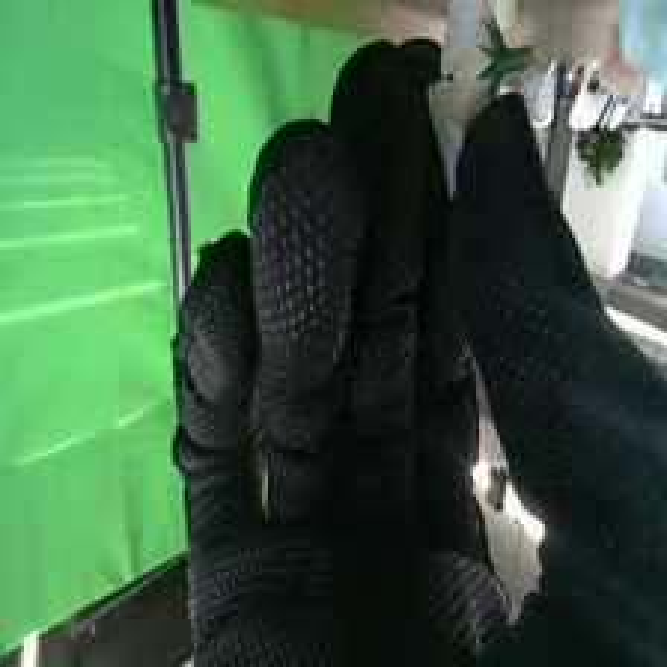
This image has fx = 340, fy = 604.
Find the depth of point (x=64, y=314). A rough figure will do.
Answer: The camera is 957 millimeters from point (x=64, y=314).
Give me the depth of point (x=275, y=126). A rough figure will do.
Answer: Looks like 1222 millimeters.
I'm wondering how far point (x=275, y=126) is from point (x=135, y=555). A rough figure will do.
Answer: Approximately 1035 millimeters.
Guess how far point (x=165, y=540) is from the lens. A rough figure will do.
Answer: 1305 millimeters or so.
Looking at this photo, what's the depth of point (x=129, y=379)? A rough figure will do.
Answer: 1102 millimeters or so.
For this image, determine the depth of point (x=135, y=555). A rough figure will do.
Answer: The depth is 1245 millimeters.
